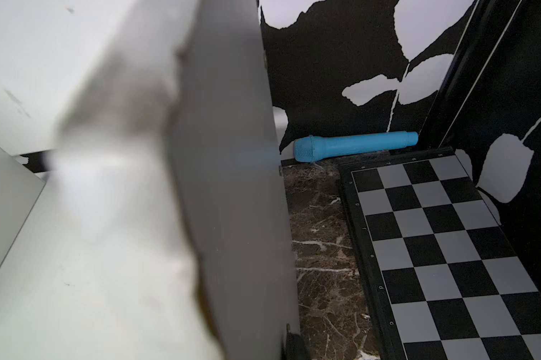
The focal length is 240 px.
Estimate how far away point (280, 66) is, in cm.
36.4
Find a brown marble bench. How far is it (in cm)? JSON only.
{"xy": [325, 269], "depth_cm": 37.0}
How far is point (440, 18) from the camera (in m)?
0.319
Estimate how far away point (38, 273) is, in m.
0.164
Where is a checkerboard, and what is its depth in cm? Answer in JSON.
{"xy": [459, 265], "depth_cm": 30.1}
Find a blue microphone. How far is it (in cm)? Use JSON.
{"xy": [355, 145], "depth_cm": 46.0}
